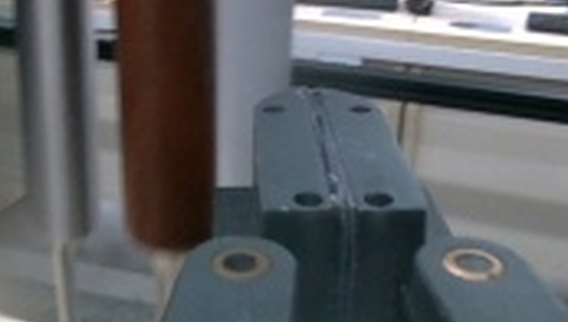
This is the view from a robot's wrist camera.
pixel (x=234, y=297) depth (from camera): 0.067 meters
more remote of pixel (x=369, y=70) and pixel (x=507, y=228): pixel (x=507, y=228)
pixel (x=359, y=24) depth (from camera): 1.436 meters
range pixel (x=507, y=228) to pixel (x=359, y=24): 0.521 meters
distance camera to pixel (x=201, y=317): 0.064 meters
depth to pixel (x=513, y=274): 0.074 meters
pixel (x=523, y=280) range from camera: 0.072 meters
